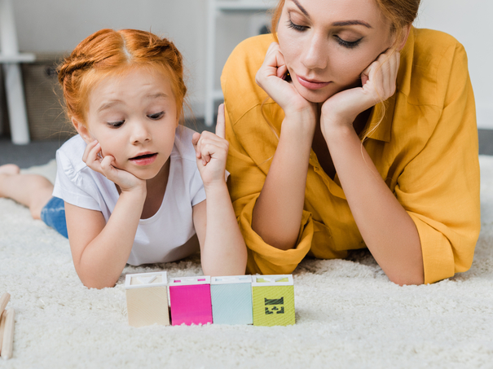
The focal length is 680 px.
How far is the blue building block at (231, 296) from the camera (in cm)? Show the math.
Edge pixels: (232, 275), (232, 324)
Actual size ~ 5.9 cm
Size in the image = 324 - 275 = 49 px
Distance from the camera = focal length * actual size / size in the image = 680 * 5.9 / 49 = 81.9 cm
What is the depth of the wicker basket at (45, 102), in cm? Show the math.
Edge pixels: (40, 54), (52, 139)
Actual size ~ 35.3 cm
Size in the image = sqrt((52 - 40)**2 + (139 - 54)**2) = 86 px
Distance from the camera = focal length * actual size / size in the image = 680 * 35.3 / 86 = 279.1 cm
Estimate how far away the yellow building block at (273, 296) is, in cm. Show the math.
Edge pixels: (272, 275), (272, 325)
Actual size ~ 6.1 cm
Size in the image = 325 - 275 = 50 px
Distance from the camera = focal length * actual size / size in the image = 680 * 6.1 / 50 = 83.0 cm
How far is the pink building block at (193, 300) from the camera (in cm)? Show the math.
Edge pixels: (190, 276), (190, 324)
Actual size ~ 5.8 cm
Size in the image = 324 - 276 = 48 px
Distance from the camera = focal length * actual size / size in the image = 680 * 5.8 / 48 = 82.2 cm
